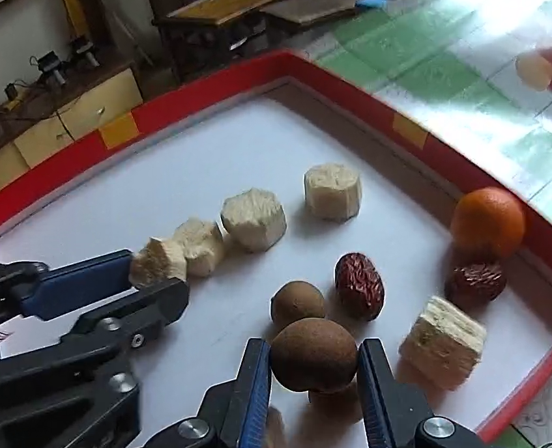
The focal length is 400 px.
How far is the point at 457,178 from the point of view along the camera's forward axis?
0.633 ft

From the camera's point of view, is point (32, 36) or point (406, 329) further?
point (32, 36)

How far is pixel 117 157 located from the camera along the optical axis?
25.9cm

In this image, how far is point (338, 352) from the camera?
0.360 feet

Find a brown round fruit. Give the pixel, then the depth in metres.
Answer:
(312, 353), 0.109 metres

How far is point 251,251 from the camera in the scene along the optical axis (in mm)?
188

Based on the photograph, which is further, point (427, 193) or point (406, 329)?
point (427, 193)

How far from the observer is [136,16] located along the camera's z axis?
1676mm

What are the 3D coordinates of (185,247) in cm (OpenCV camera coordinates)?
(-4.1, 1.0, 17.6)

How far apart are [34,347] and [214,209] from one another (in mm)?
122

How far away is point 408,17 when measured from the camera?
1.041 feet

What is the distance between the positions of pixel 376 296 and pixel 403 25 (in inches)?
10.75

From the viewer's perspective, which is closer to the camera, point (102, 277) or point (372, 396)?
point (372, 396)

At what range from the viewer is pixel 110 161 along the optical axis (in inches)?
10.11

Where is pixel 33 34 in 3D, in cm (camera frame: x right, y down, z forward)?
(-114.1, -89.5, 147.6)

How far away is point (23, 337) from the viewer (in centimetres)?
17.5

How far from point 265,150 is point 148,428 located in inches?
6.70

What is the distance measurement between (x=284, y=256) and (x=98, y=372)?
0.347ft
